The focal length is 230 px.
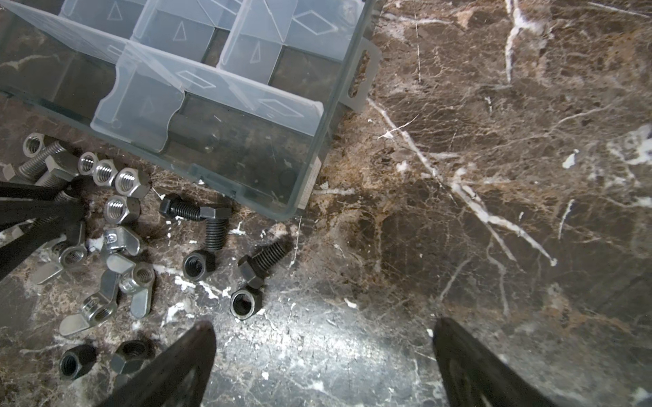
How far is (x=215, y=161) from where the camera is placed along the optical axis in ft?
0.661

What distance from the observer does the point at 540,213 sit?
0.159 m

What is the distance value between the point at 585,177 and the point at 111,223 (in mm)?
367

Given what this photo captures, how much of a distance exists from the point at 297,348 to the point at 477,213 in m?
0.162

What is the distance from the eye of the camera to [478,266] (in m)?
0.161

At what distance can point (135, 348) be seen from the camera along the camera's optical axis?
0.607 ft

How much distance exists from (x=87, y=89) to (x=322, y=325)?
31.4 cm

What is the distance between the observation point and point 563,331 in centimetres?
14.9

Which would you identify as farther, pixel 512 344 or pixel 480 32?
pixel 480 32

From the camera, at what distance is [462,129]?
17.4 cm

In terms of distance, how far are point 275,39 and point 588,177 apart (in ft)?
0.824

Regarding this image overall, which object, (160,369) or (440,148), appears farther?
(440,148)

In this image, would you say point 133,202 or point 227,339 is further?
point 133,202

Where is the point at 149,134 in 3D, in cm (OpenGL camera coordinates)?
(-14.7, 5.2, -19.1)

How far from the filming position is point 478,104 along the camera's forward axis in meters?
0.174

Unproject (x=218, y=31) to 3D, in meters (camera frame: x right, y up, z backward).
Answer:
(-0.102, 0.151, -0.218)

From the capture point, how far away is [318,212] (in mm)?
183
